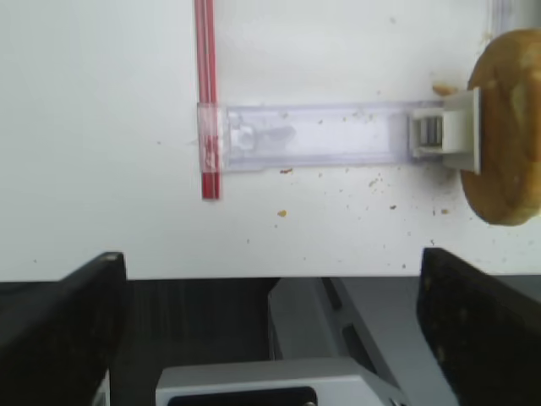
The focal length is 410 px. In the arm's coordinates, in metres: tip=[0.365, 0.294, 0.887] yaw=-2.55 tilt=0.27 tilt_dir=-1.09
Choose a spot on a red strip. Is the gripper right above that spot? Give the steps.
Red strip: pixel (201, 20)
Spot straight below the gripper: (264, 208)
Offset right in the picture ≈ -0.034 m
Offset up in the picture ≈ 0.107 m
Picture right, in the arm's axes = (cos(yaw), sin(yaw)) = (cos(-2.55), sin(-2.55)) = (-0.830, -0.558)
Picture up, in the arm's axes = (-sin(yaw), cos(yaw)) = (0.558, -0.830)
Move = offset right × picture right + offset up × picture up = -0.034 × (-0.830, -0.558) + 0.107 × (0.558, -0.830) = (0.088, -0.070) m
Target = tip + move = (0.365, 0.294) + (0.088, -0.070) = (0.453, 0.224) m
Length of the move = √(0.088² + (-0.070)²) = 0.112 m
Lined up (within 0.02 m)? 0.112 ≥ 0.02, so no
